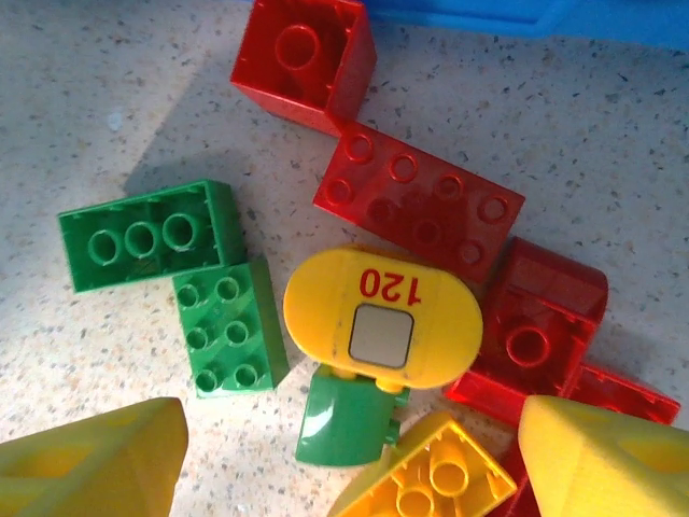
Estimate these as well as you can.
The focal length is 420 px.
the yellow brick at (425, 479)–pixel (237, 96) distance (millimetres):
160
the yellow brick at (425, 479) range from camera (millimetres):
148
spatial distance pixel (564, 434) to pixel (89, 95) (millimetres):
207
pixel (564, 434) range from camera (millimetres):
76
